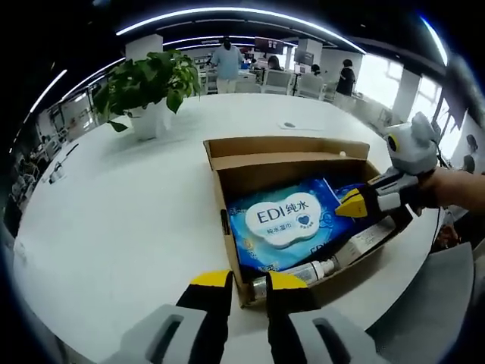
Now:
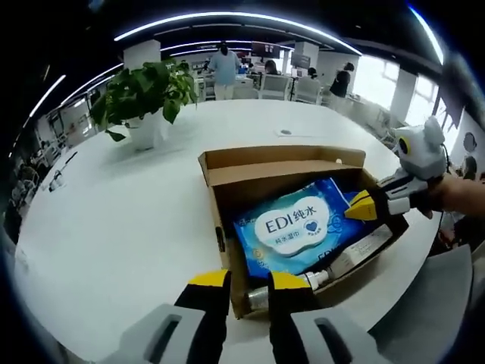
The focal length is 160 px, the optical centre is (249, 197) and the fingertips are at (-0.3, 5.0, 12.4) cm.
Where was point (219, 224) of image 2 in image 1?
[224, 207]
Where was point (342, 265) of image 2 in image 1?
[348, 254]
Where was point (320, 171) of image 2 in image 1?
[325, 160]
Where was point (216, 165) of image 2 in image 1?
[218, 154]
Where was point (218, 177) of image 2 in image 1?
[221, 164]
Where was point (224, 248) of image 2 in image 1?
[229, 231]
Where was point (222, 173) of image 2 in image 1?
[225, 160]
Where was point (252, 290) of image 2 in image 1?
[254, 279]
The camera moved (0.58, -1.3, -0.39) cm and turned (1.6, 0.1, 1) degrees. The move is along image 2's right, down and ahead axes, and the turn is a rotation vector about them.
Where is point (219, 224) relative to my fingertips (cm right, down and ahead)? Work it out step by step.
Match in image 1: (224, 207)
Lens distortion: small
Corrected for the turn = (224, 207) rotated by (-1.6, -0.1, -1) degrees = (224, 212)
Shift in y = 212 - 224 = -12 px
Pixels from centre = 212 - 197 = 15 px
Depth = (focal length * move down - pixels from centre * move ahead) / shift = (160 * (-1.3) - 15 * (-0.39)) / (-12) = (-208 - (-5.85)) / (-12) = -202.15 / (-12) = 16.8 cm
Right of the camera ~ -3.3 cm
Down from the camera ~ 2.9 cm
From the fingertips = (right, down, depth) - fingertips = (-3.3, 2.9, 16.8) - (-0.3, 5.0, 12.4) = (-3.0, -2.1, 4.4) cm
Between the fingers? no
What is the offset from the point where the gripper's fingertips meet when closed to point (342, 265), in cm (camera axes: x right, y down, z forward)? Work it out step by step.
Match in image 1: (348, 254)
Lens distortion: too large to triangulate
Depth ~ 17.3 cm
Right of the camera ~ 12.4 cm
Down from the camera ~ 8.9 cm
From the fingertips = (right, down, depth) - fingertips = (12.4, 8.9, 17.3) - (-0.3, 5.0, 12.4) = (12.7, 3.9, 4.9) cm
Between the fingers? no
